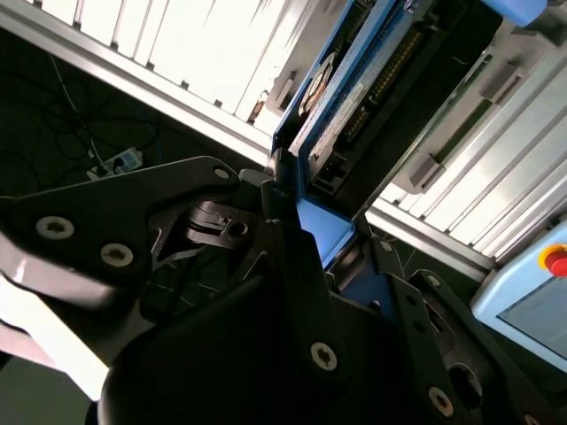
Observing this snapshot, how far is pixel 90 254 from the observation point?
67 millimetres

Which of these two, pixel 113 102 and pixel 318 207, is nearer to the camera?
pixel 318 207

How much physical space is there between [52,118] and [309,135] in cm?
144.7

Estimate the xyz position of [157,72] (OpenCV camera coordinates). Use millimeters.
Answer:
(-134, -148, 372)

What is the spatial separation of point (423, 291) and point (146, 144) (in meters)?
1.344

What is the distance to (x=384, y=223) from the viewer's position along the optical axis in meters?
0.444

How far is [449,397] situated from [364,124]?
0.088m

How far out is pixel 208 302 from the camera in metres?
0.074

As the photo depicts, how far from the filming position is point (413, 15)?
111 mm

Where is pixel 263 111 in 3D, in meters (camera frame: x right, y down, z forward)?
(-0.021, -0.110, 0.388)

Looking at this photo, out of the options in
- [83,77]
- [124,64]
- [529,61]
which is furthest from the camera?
[83,77]

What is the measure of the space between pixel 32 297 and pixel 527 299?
533mm

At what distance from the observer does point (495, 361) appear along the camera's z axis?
0.096 m

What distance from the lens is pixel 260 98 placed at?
0.384 meters

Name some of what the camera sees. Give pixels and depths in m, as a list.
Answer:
- disk [354,106]: 0.126 m
- red button [551,264]: 0.395 m

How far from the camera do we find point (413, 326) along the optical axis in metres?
0.089

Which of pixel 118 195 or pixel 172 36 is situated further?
pixel 172 36

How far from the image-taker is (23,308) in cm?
6.8
